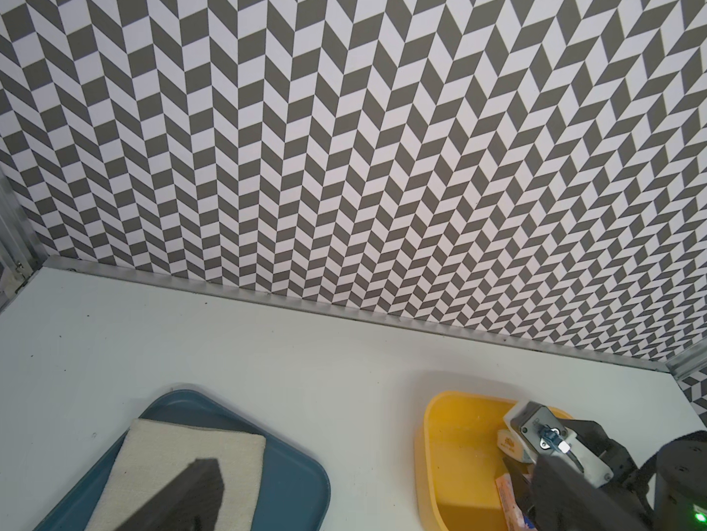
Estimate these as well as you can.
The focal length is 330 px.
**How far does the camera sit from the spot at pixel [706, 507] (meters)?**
In this image, the depth of the spot at pixel [706, 507] is roughly 0.191 meters.

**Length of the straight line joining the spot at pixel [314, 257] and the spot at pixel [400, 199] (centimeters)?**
From the spot at pixel [314, 257] to the spot at pixel [400, 199] it is 14.7 centimeters.

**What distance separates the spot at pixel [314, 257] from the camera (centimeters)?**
The camera is separated from the spot at pixel [314, 257] by 47.7 centimeters.

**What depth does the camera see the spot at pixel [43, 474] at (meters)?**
Relative to the camera, the spot at pixel [43, 474] sits at a depth of 0.321 meters.

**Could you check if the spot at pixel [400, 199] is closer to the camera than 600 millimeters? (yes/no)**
yes

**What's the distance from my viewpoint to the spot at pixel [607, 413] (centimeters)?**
The spot at pixel [607, 413] lies at roughly 55.7 centimeters from the camera.

